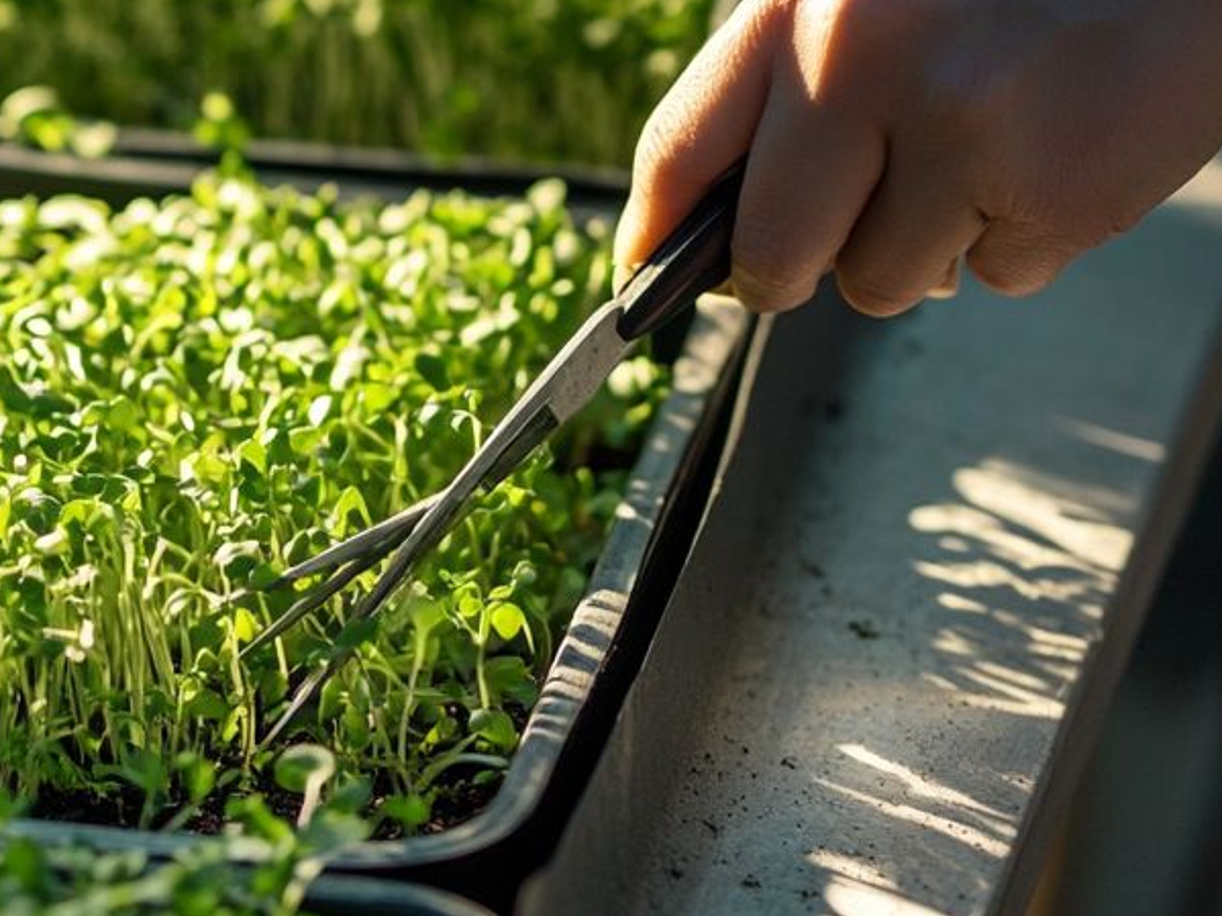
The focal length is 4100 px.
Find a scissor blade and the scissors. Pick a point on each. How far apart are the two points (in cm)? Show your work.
Scissor blade: at (478, 478), depth ~ 96.7 cm
Scissors: at (570, 366), depth ~ 96.0 cm
Offset across the image ~ 3.4 cm
Depth offset = 96.7 - 96.0 = 0.7 cm
Total distance = sqrt(offset across the image**2 + depth offset**2) = sqrt(3.4**2 + 0.7**2) = 3.5 cm
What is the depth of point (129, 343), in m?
1.059
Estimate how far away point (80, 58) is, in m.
1.300
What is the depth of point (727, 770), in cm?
101.0
